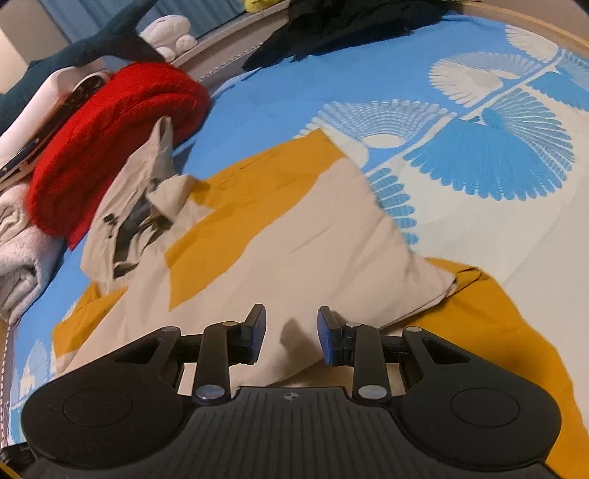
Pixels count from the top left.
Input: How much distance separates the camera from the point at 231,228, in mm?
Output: 287 mm
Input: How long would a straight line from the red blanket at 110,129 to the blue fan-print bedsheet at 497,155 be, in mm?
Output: 679 mm
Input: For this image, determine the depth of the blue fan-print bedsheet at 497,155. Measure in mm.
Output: 221 mm
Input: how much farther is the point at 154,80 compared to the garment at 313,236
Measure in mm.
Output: 255 mm
